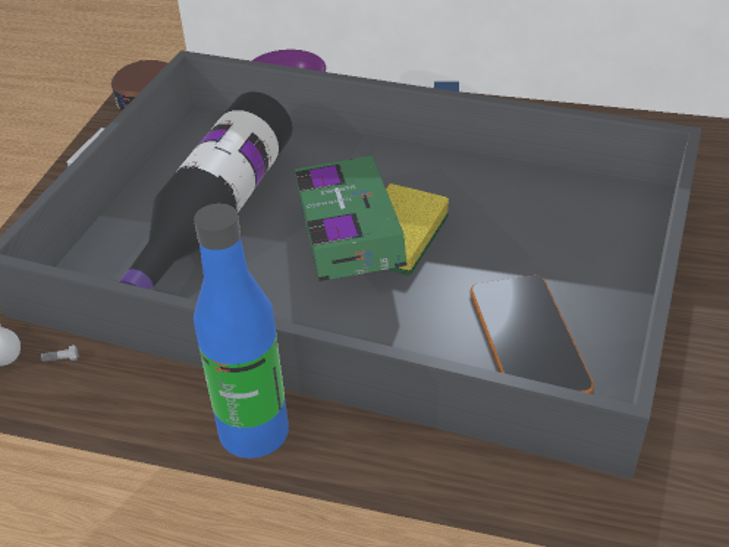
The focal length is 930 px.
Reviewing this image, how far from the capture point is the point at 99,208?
100.7cm

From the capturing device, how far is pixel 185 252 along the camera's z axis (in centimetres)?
91.1

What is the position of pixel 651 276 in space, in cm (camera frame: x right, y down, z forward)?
(27.7, 0.3, 91.3)

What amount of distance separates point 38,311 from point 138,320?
116 millimetres

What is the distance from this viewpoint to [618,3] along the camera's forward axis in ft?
4.036

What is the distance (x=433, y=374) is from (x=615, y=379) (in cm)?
18.0

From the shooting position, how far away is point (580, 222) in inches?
38.49

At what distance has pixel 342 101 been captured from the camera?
1.086 metres

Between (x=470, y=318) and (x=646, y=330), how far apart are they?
0.521ft

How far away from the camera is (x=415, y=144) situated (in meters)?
1.090

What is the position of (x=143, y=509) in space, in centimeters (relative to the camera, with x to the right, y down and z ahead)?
(-42.2, 45.0, 175.5)

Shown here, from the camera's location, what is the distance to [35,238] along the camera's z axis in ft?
2.986

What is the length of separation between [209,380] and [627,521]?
0.338 metres

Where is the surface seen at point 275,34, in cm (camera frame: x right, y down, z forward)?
(-13.2, -35.2, 138.5)

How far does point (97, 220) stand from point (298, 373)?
0.341 m

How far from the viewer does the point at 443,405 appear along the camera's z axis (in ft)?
2.503

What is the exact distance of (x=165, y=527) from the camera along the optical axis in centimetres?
172.5
